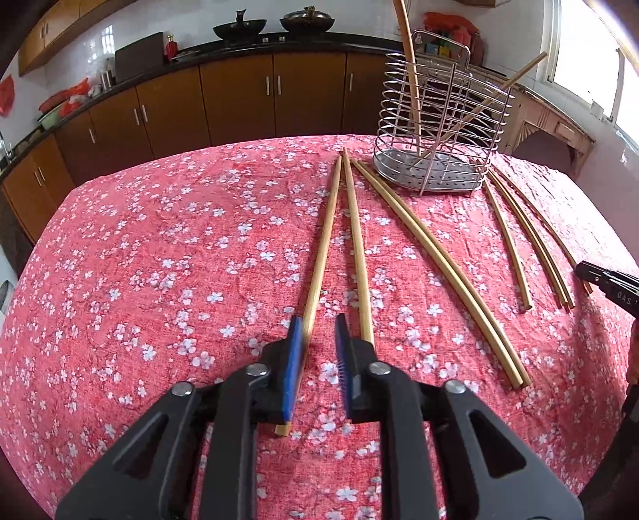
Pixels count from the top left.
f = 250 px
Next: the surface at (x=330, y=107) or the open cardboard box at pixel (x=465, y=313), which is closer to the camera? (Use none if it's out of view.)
none
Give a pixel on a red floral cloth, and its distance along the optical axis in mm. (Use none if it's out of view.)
(x=160, y=260), 166mm
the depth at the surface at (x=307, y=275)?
Roughly 163mm.
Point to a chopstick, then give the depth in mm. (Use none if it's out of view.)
(x=320, y=272), 161mm
